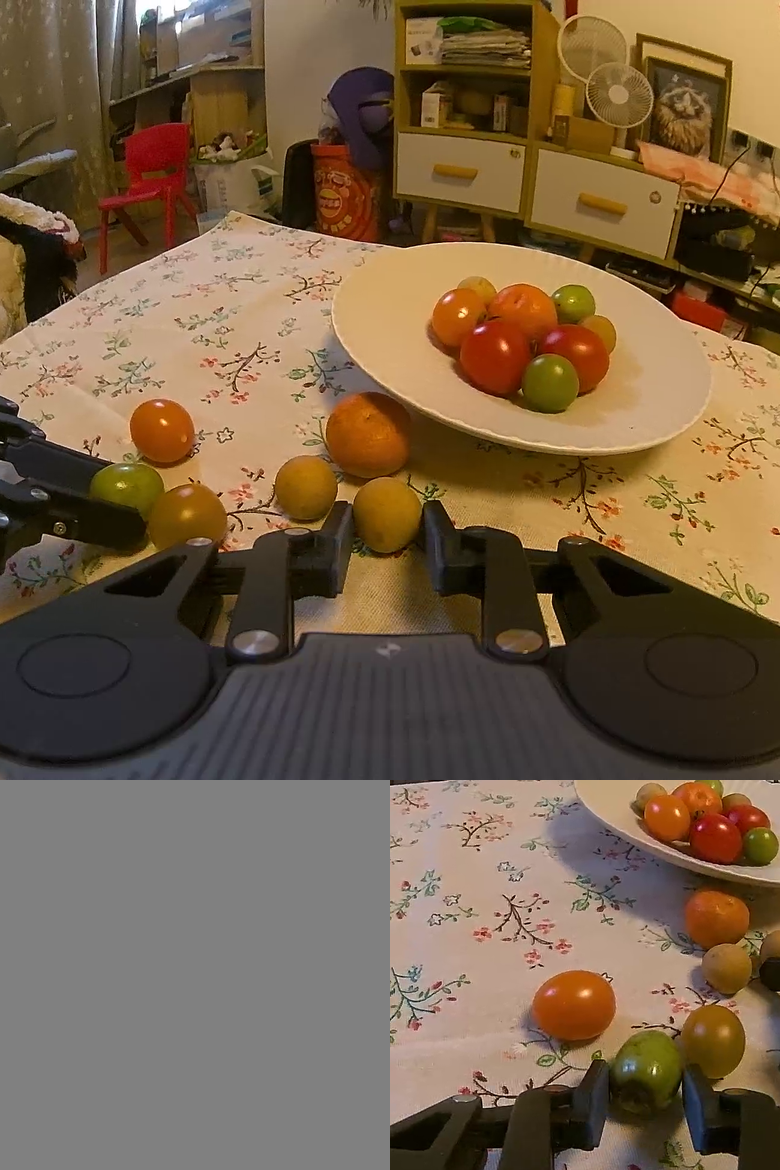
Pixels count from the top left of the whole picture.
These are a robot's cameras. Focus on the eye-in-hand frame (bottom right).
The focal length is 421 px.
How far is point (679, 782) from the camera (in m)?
0.347
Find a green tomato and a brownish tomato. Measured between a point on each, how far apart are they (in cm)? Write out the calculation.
Green tomato: pixel (646, 1075), depth: about 14.4 cm
Brownish tomato: pixel (713, 1041), depth: about 17.0 cm
Offset in the image plane: about 2.9 cm
Depth offset = 17.0 - 14.4 = 2.6 cm
Straight-line distance = sqrt(offset in the image plane^2 + depth offset^2) = sqrt(2.9^2 + 2.6^2) = 3.9 cm
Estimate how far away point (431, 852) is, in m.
0.258
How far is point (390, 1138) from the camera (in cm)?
7.1
